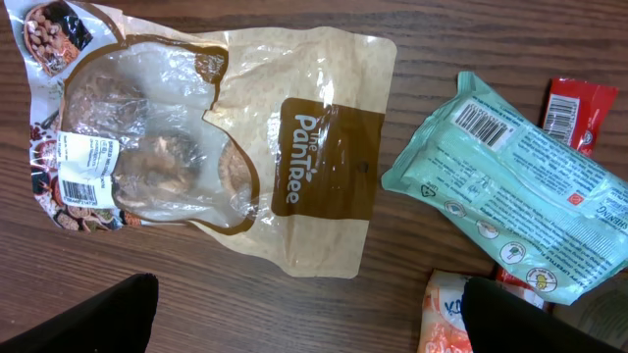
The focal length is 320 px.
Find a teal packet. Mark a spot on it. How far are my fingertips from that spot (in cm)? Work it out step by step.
Where the fingertips would meet: pixel (310, 291), depth ≈ 9.5 cm
Teal packet: pixel (528, 196), depth ≈ 16.7 cm
Ahead = object depth - fingertip depth = 16.7 - 9.5 = 7.2 cm
Right of the fingertips ≈ 11.5 cm
Down from the fingertips ≈ -2.3 cm
Distance = √(ahead² + right² + down²) = √(7.2² + 11.5² + (-2.3)²) = 13.8 cm
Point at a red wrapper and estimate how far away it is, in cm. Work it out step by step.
Position in the image: (581, 99)
Edges: (548, 98), (601, 122)
Span in pixels = √((601 - 548)² + (122 - 98)²) = 58 px
Physical span ≈ 3.2 cm
Distance from the camera = focal length × physical span / span in pixels = 320 × 3.2 / 58 = 17.7 cm
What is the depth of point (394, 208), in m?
0.207
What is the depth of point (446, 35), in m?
0.187
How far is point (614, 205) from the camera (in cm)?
15.4
